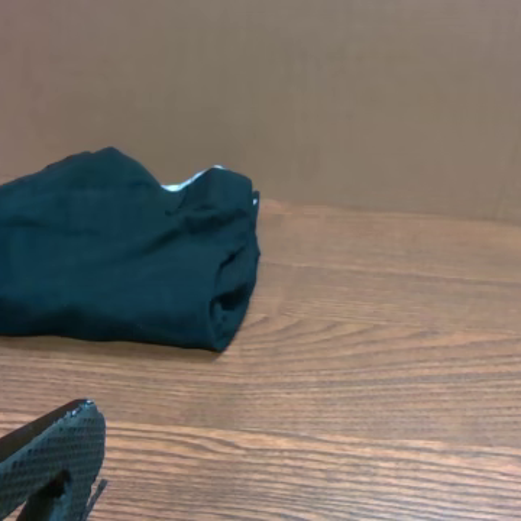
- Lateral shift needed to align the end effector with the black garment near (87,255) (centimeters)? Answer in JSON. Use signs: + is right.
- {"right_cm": -20.1}
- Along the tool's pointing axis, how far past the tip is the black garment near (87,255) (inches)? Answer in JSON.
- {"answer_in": 11.0}
